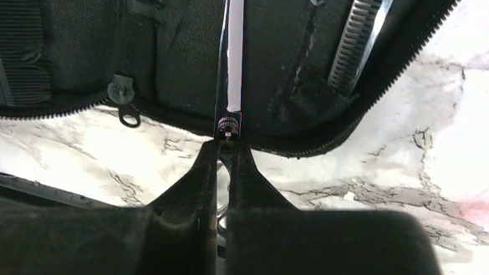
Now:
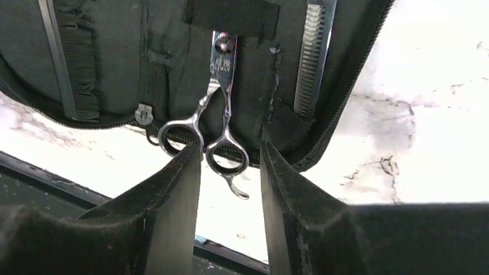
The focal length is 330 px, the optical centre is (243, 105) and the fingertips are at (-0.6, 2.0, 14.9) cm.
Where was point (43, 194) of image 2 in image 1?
out of view
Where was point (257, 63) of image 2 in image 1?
[287, 19]
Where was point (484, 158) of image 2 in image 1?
out of view
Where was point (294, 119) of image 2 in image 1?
[328, 93]
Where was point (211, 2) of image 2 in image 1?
out of view
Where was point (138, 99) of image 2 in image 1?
[111, 68]
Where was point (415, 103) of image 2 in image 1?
[471, 65]
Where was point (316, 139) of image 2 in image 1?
[354, 117]
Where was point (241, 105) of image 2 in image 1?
[254, 75]
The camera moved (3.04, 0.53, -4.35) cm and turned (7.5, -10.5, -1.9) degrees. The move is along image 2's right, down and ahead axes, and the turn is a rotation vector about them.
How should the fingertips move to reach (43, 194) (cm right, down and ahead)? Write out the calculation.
Same point in image 1: out of view, so can't triangulate
Depth ≈ 27.7 cm
Right of the camera ≈ -17.0 cm
Down from the camera ≈ 7.6 cm
Offset = (right, down, depth) - fingertips = (-17.0, 7.6, 27.7) - (-0.6, 2.0, 14.9) = (-16.4, 5.6, 12.8) cm
Would the fingertips close on that exact spot? no
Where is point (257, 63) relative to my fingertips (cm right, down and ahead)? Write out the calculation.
Same point in image 1: (287, 19)
Lens distortion: small
With the camera's turn undone = (287, 19) rotated by (-7.5, 10.5, 1.9) degrees = (351, 64)
Shift in x = 351 - 257 = 94 px
Pixels from centre = 351 - 243 = 108 px
Depth = (focal length * move right - pixels from centre * move ahead) / shift = (330 * 3.04 - 108 * (-4.35)) / 94 = (1003.2 - (-469.8)) / 94 = 1473 / 94 = 15.7 cm
Right of the camera = (x - centre x) * depth / focal length = (257 - 243) * 15.7 / 330 = 0.7 cm
Down from the camera = (y - centre y) * depth / focal length = (63 - 105) * 15.7 / 330 = -2.0 cm
Offset = (right, down, depth) - fingertips = (0.7, -2.0, 15.7) - (-0.6, 2.0, 14.9) = (1.3, -4.0, 0.8) cm
Would the fingertips close on that exact spot? no
